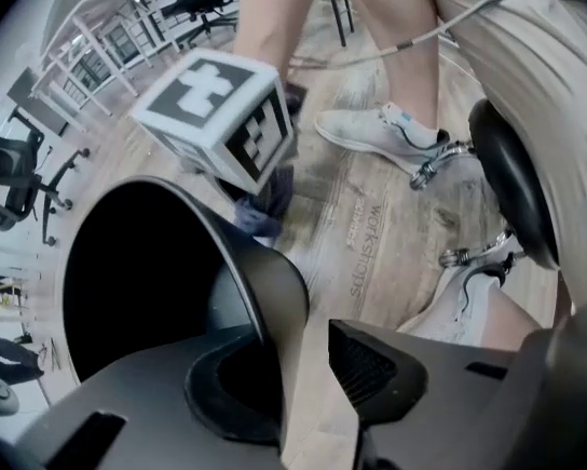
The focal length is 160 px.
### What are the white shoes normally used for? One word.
Walking

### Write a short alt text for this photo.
A gripper's view of a black bin, a patterned cube and a person's legs on a wood-look floor.

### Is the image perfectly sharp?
No, it looks somewhat soft and smeared, with little fine detail.

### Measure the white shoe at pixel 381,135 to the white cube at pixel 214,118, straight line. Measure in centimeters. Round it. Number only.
34

